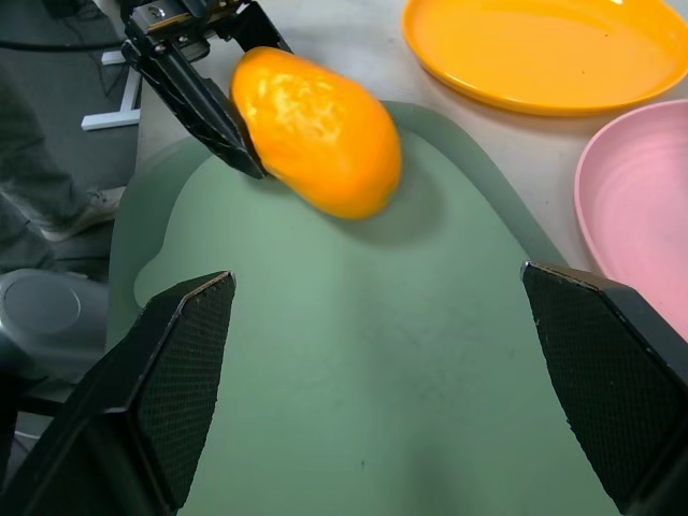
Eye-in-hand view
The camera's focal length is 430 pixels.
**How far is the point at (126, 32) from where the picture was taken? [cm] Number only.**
19.4

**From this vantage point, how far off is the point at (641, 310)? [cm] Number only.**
6.9

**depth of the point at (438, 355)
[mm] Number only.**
180

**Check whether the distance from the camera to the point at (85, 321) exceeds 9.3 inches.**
Yes

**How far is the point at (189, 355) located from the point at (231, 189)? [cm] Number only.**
16.6

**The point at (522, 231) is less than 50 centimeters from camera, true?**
Yes

